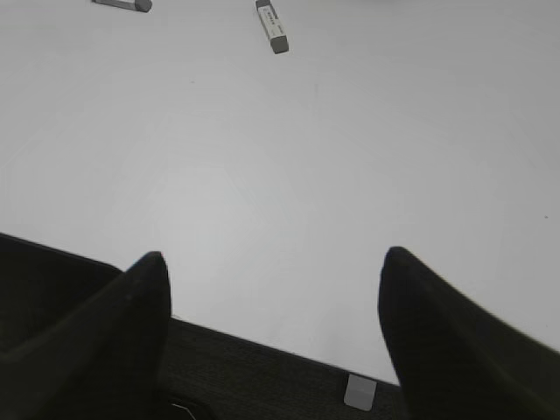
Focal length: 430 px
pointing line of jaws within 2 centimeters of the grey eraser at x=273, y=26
No.
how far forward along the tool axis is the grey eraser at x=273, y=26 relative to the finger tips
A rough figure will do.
36 centimeters.
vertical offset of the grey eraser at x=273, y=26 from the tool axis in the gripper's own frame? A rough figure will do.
Up 5 centimeters.
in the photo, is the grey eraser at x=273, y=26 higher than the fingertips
Yes.
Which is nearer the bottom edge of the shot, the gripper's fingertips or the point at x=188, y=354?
The point at x=188, y=354.
